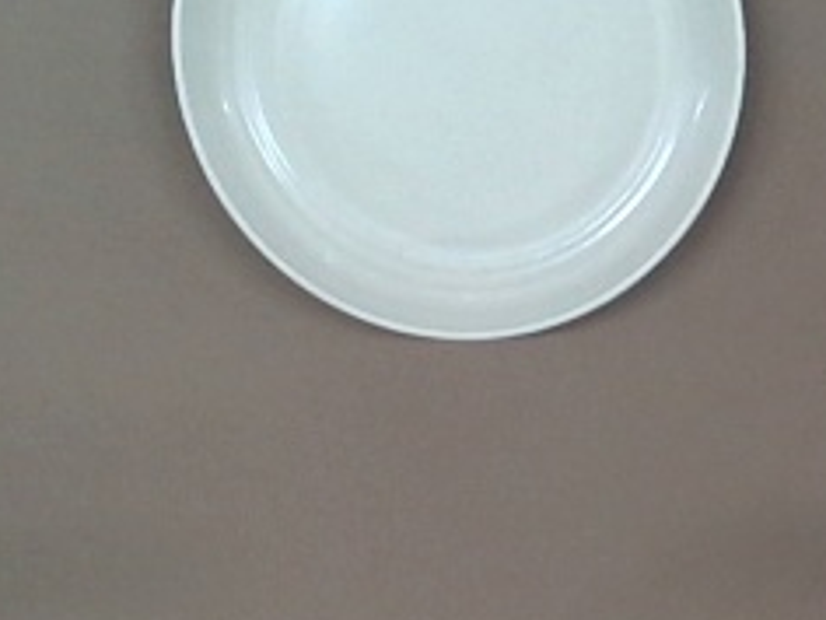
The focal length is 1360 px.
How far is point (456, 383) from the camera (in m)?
0.536
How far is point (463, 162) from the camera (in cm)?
50.0
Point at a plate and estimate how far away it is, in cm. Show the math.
Position in the image: (463, 26)
Endpoints: (173, 45), (743, 45)
Span in the image = 743 - 173 = 570 px
Physical span: about 19.8 cm
Depth = focal length * physical span / span in the image = 1360 * 19.8 / 570 = 47.2 cm
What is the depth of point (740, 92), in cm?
47.7
